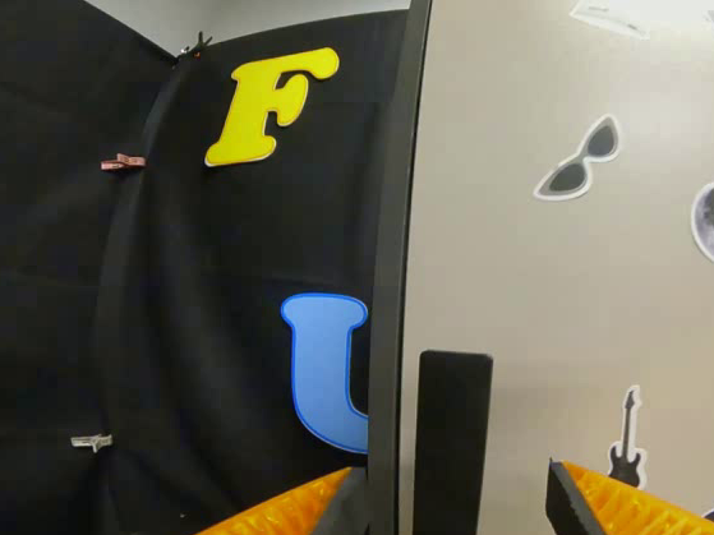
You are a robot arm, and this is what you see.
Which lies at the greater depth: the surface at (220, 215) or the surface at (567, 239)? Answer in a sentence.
The surface at (220, 215) is further away.
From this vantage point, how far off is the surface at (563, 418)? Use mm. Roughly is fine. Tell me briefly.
Roughly 155 millimetres.
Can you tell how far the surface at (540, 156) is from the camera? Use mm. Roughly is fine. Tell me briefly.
Roughly 182 millimetres.
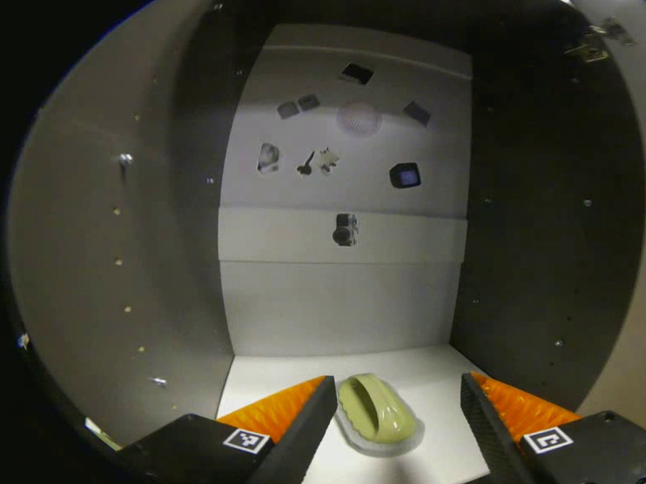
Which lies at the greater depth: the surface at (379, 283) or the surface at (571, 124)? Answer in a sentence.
The surface at (379, 283) is further away.
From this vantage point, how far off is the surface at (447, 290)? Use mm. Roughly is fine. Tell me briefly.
Roughly 379 millimetres.
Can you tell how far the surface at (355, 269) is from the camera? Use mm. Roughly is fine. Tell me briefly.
Roughly 365 millimetres.
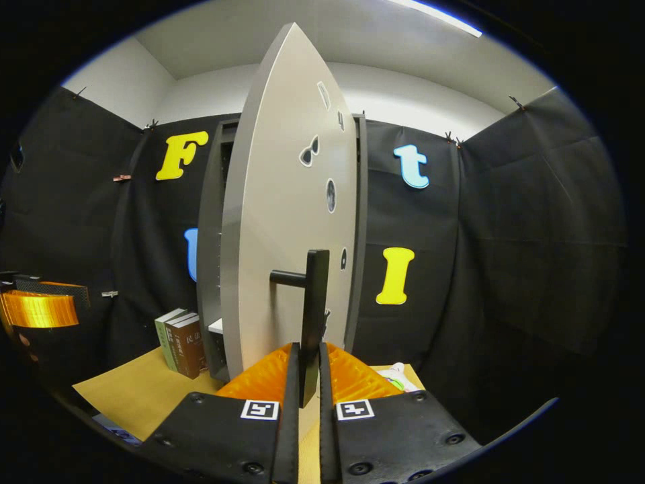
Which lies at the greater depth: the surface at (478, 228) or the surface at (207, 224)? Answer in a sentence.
The surface at (478, 228) is further away.
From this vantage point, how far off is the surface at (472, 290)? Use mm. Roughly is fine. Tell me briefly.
Roughly 297 millimetres.
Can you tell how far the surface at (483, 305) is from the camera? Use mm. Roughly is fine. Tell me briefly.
Roughly 265 millimetres.
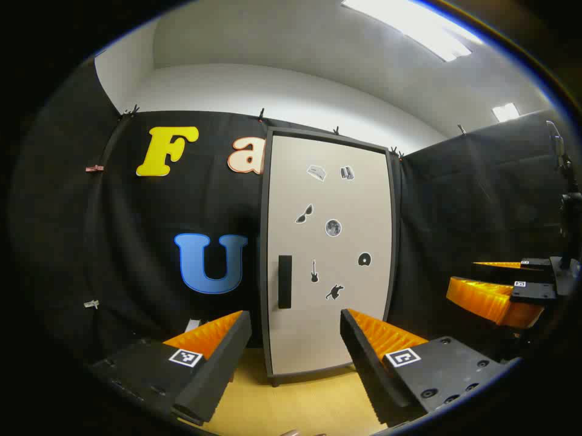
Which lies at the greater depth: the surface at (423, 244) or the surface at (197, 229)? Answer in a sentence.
The surface at (423, 244) is further away.
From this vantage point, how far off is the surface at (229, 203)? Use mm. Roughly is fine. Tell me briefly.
Roughly 851 millimetres.
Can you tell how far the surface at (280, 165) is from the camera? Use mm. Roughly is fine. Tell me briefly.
Roughly 479 millimetres.
